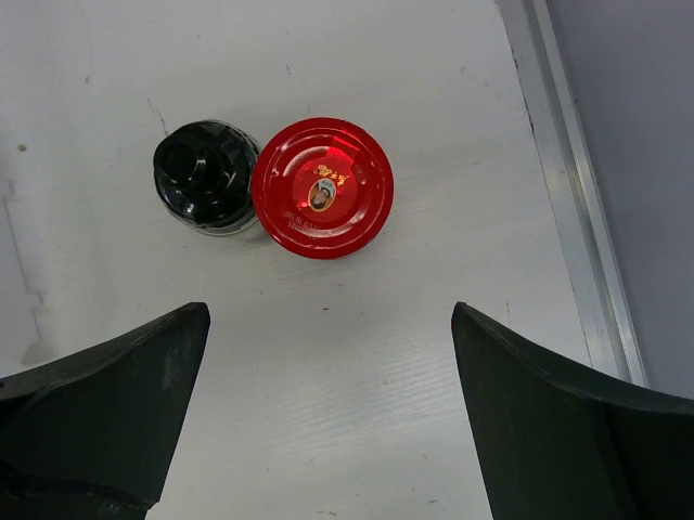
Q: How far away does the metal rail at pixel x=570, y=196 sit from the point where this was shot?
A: Around 34.7 cm.
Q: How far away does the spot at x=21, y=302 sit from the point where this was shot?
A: Around 32.7 cm.
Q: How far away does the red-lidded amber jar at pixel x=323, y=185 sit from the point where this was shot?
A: Around 19.6 cm.
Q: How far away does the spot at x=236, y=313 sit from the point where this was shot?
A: Around 33.1 cm.
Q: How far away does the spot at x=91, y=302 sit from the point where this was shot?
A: Around 33.1 cm.
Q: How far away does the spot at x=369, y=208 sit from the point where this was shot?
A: Around 19.7 cm.
